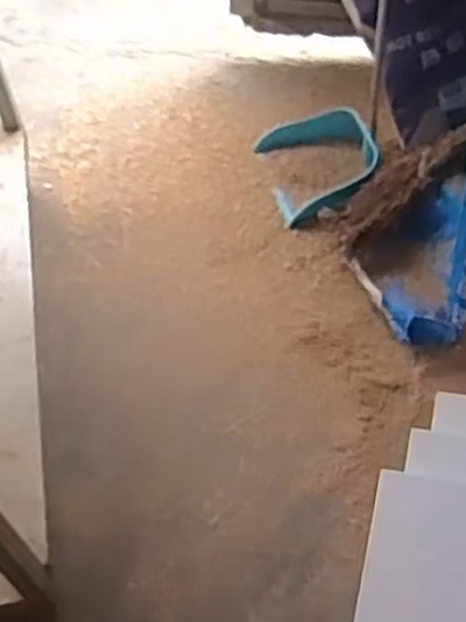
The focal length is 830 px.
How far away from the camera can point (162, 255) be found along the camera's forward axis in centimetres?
227.1

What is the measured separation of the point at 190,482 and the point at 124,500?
0.148 meters

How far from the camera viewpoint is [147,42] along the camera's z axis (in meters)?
2.817

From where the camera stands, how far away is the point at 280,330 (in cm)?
206.9

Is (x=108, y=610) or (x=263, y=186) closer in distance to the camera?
(x=108, y=610)

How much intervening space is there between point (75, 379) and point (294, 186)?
79.9 cm

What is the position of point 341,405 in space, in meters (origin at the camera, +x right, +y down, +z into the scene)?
(0.252, 0.219, 1.906)

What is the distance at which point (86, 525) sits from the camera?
1722 millimetres

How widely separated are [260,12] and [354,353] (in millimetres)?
1142

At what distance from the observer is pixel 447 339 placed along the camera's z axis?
77.21 inches

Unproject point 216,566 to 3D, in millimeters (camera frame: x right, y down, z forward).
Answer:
(-37, 528, 1669)

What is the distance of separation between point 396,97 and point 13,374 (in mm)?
1195

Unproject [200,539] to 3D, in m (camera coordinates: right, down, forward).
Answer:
(-0.069, 0.480, 1.707)

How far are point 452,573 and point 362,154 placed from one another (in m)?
1.773

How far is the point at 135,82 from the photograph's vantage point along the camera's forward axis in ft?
8.753

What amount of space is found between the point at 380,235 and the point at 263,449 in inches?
25.91

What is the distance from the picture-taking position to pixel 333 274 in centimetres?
214.5

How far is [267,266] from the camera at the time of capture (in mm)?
2195

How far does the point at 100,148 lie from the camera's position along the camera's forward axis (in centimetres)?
249.1
